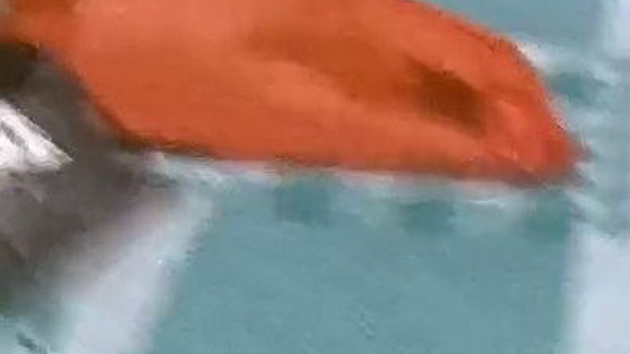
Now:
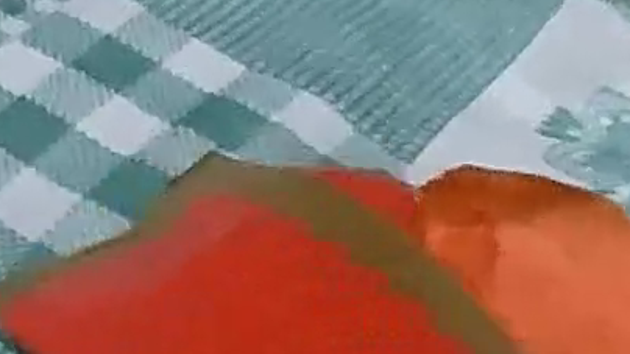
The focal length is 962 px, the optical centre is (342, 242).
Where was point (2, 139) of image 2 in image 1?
out of view
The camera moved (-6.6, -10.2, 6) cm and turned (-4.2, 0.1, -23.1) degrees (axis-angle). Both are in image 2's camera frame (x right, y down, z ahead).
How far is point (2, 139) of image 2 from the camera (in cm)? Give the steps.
Match in image 1: out of view, so can't triangulate
Depth ≈ 17.2 cm
